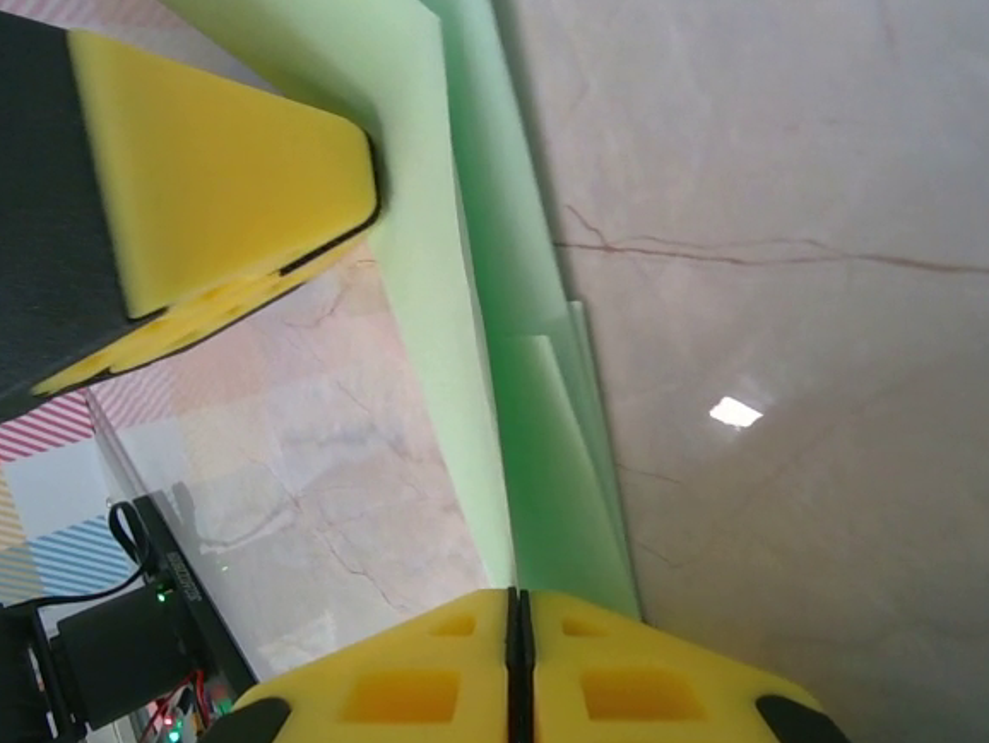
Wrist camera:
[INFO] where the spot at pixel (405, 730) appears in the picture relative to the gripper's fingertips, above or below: Below.
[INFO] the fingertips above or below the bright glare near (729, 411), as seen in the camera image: Below.
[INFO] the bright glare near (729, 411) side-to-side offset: Right: 2.2 cm.
